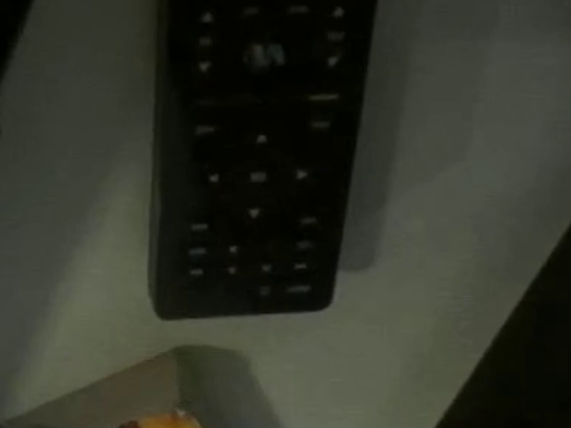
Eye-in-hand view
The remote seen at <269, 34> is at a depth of 28 cm.
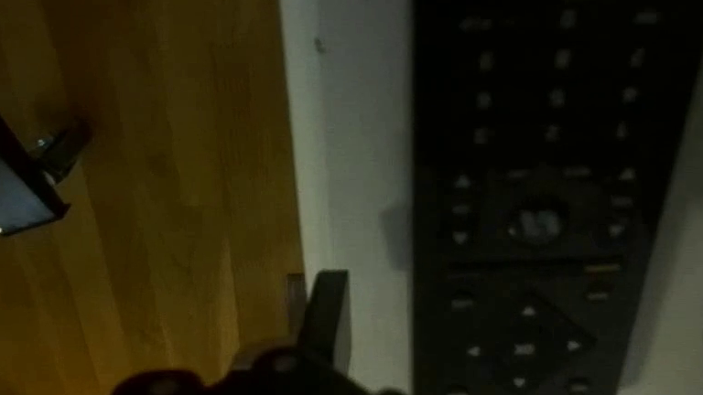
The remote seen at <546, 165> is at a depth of 15 cm.
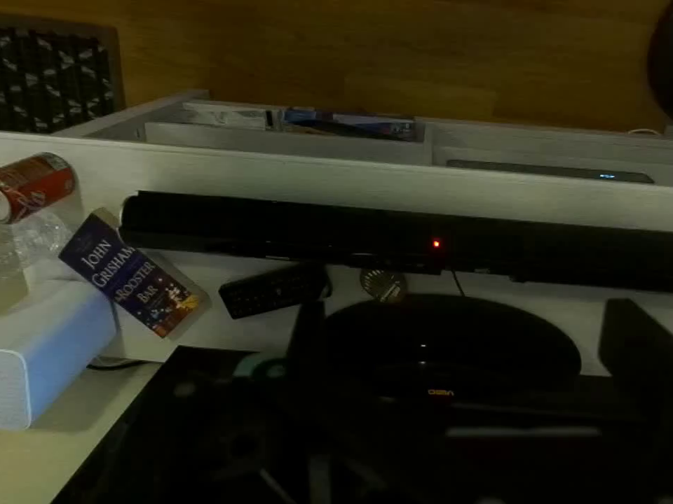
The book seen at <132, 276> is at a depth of 74 cm.
